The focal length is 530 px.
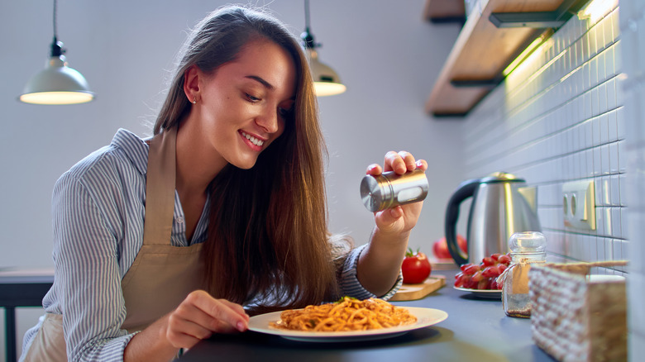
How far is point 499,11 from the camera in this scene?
4.05ft

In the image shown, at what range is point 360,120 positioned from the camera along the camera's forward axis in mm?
3076

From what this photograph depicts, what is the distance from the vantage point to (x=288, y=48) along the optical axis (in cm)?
122

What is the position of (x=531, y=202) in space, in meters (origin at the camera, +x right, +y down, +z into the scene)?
(0.57, 0.06, 1.44)

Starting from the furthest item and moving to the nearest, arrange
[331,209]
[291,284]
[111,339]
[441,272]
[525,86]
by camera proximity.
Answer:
[331,209], [441,272], [525,86], [291,284], [111,339]

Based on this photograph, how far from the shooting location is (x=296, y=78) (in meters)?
1.22

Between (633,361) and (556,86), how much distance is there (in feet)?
3.43

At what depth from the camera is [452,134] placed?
9.86 ft

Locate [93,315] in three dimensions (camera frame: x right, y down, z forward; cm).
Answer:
(-39, 23, 90)

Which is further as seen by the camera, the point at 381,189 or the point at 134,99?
the point at 134,99

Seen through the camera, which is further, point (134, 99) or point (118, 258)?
point (134, 99)

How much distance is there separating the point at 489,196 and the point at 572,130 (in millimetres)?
332

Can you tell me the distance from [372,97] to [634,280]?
107 inches

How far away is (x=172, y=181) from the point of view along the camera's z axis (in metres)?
1.16

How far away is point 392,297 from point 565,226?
0.46m

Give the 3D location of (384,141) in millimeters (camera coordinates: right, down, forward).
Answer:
(358, -226, 3055)

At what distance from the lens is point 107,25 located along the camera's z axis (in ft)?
10.3

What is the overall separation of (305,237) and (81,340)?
511mm

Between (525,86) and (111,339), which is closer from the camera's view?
(111,339)

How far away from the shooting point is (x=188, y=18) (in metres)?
3.14

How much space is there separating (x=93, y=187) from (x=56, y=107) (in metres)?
2.40

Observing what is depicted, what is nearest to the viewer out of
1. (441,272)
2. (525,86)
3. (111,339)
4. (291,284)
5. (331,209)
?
(111,339)

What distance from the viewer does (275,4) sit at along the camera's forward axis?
3139 mm
